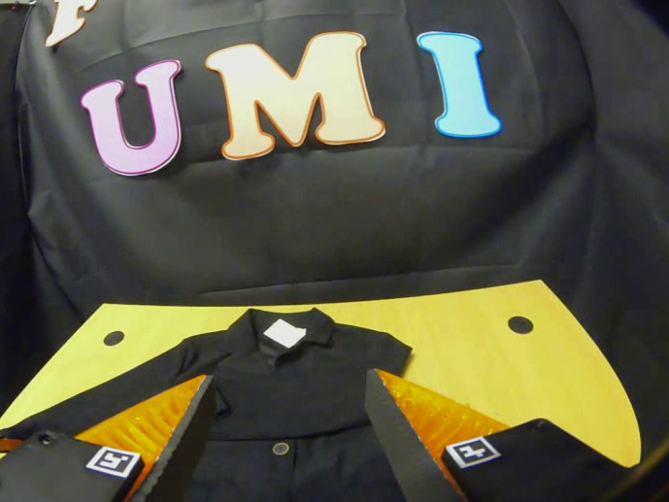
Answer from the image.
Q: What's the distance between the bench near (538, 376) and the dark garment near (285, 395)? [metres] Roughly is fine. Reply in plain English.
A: Going straight from the bench near (538, 376) to the dark garment near (285, 395) covers 0.36 m.
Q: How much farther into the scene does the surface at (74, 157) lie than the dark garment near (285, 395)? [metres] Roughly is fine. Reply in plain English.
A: The surface at (74, 157) sits deeper in the scene than the dark garment near (285, 395), by 0.22 m.
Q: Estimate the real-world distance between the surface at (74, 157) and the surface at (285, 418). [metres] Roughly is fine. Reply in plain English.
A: The surface at (74, 157) and the surface at (285, 418) are 0.83 m apart.
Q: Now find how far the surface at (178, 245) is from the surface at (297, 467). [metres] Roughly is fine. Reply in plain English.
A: The estimated distance from the surface at (178, 245) to the surface at (297, 467) is 0.64 m.
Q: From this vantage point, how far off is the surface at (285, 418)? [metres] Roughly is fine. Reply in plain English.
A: The range from the camera to the surface at (285, 418) is 0.33 m.
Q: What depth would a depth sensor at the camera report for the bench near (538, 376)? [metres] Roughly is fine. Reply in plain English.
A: Along the camera's viewing axis, the bench near (538, 376) is 0.35 m out.
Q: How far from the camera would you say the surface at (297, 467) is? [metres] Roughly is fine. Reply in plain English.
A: From the viewpoint of this photo, the surface at (297, 467) is 0.26 m away.
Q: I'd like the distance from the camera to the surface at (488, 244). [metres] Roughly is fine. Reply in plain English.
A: From the viewpoint of this photo, the surface at (488, 244) is 0.73 m away.
